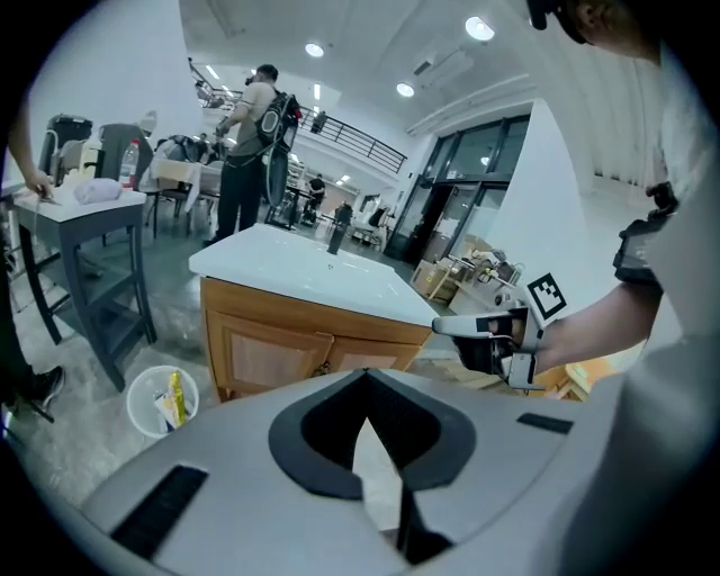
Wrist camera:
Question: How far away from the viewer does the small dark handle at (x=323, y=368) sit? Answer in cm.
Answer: The camera is 40.8 centimeters from the small dark handle at (x=323, y=368).

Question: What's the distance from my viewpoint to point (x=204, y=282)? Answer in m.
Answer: 0.237 meters, roughly.

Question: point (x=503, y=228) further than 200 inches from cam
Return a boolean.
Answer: False

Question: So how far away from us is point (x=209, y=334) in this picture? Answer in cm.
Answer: About 28.3 centimeters.

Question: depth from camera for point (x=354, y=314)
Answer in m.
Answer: About 0.341 meters from the camera.

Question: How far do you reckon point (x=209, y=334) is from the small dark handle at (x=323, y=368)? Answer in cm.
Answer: ~27.8 centimeters

